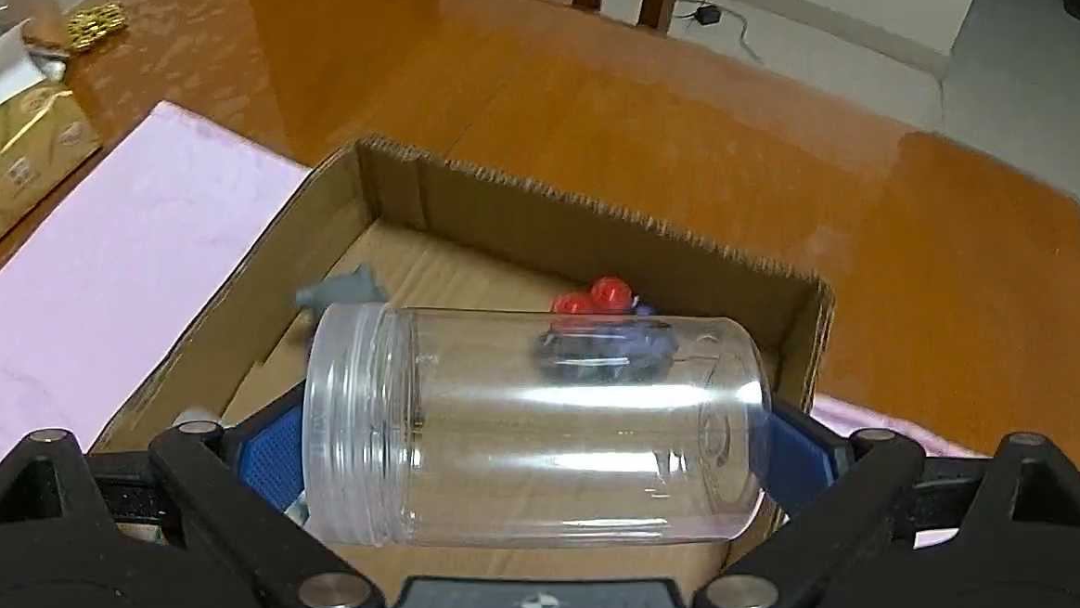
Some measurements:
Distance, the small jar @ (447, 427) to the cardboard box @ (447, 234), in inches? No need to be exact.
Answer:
11 inches
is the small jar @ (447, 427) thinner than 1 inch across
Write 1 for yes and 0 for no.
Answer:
0
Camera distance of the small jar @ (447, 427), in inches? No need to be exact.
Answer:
4 inches
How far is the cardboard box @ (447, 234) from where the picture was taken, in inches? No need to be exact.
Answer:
15 inches
